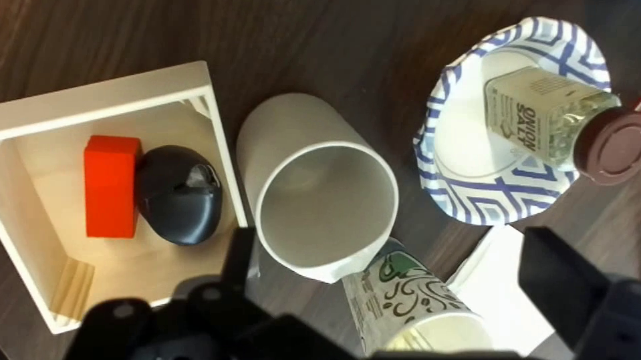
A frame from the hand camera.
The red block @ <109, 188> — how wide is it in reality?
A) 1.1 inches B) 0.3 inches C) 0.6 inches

A) 1.1 inches

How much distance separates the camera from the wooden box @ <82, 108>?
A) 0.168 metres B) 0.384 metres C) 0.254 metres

C) 0.254 metres

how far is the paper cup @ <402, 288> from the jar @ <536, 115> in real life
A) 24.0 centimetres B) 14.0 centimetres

B) 14.0 centimetres

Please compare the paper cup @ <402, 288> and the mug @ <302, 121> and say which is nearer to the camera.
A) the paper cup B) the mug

B) the mug

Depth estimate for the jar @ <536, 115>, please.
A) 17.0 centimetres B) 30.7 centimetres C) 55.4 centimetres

B) 30.7 centimetres

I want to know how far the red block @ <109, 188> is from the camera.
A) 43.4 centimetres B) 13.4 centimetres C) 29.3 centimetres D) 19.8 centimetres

C) 29.3 centimetres

